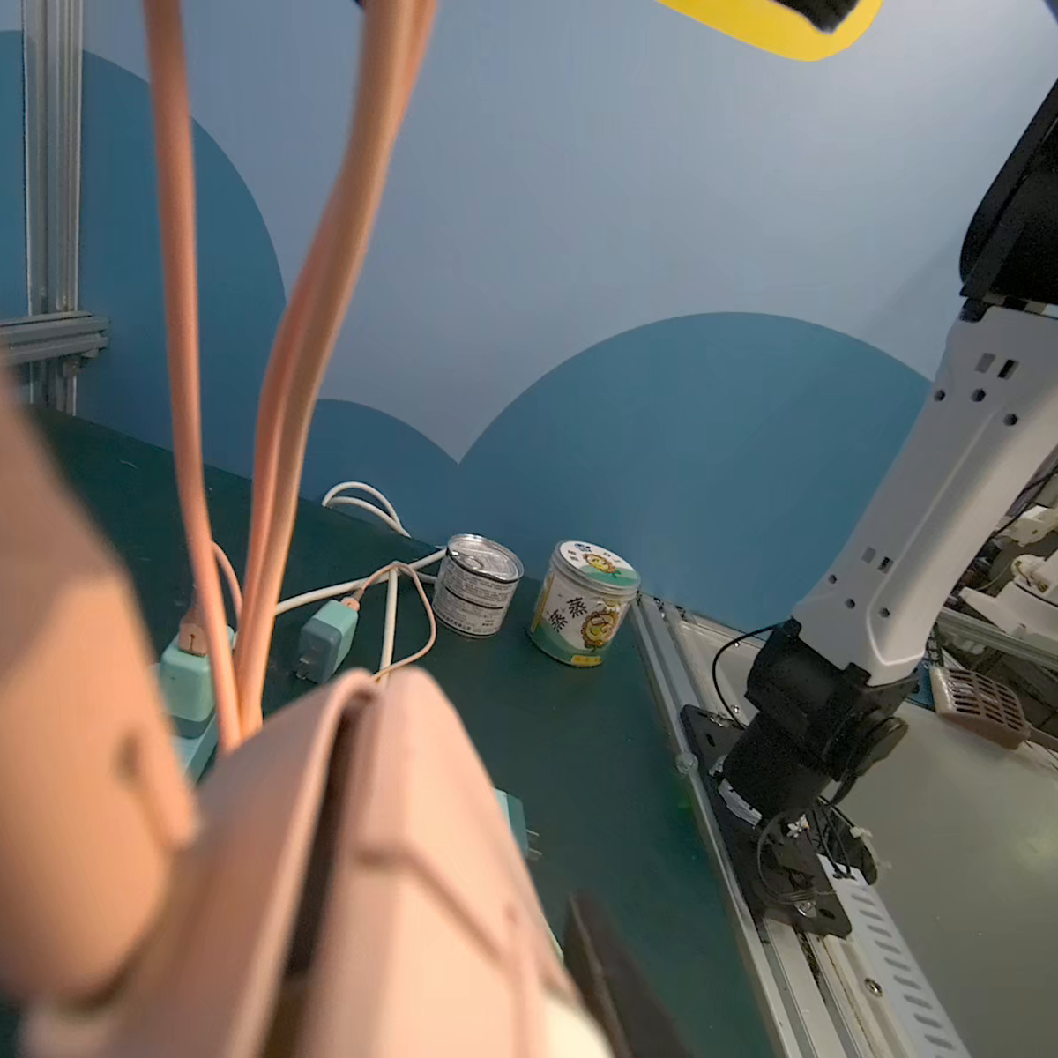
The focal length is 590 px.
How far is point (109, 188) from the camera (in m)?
0.57
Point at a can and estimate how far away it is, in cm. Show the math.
Position in the image: (590, 585)
Edges: (540, 590), (623, 618)
Size in pixels = sqrt((623 - 540)^2 + (618 - 590)^2) = 88 px
Actual size: about 7.6 cm
Distance = focal length * actual size / size in pixels = 590 * 7.6 / 88 = 51.0 cm
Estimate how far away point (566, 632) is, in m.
0.53
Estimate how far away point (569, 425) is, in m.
0.65
